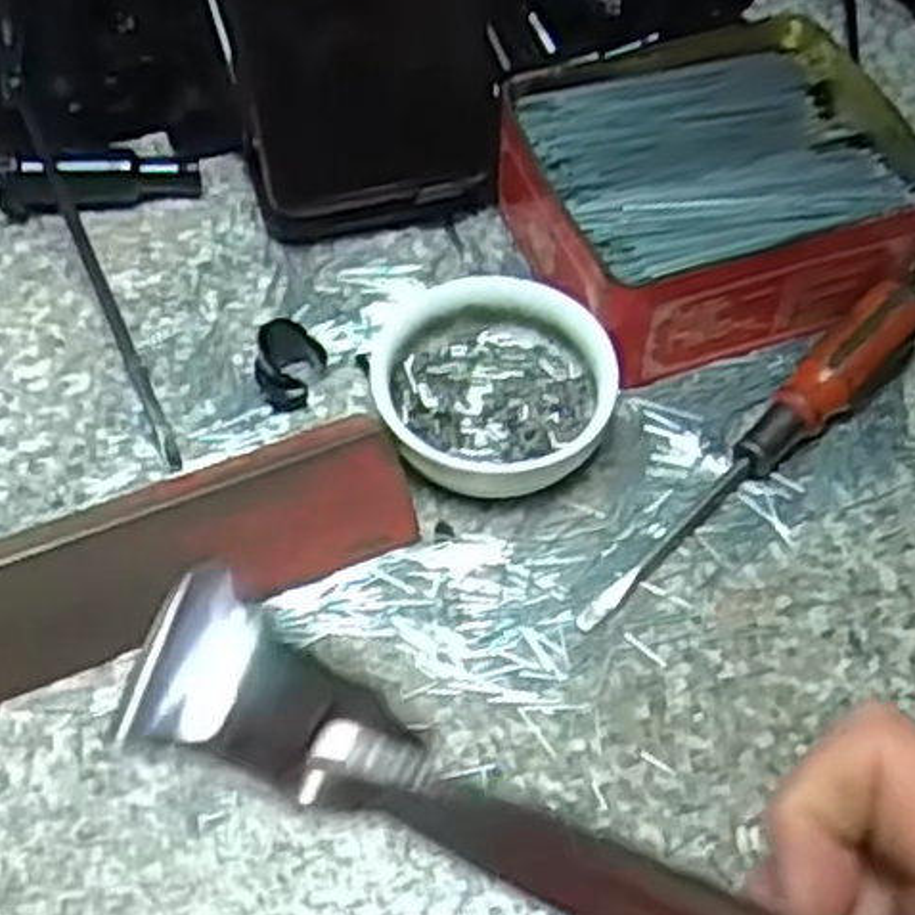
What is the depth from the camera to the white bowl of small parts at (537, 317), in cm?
38.3
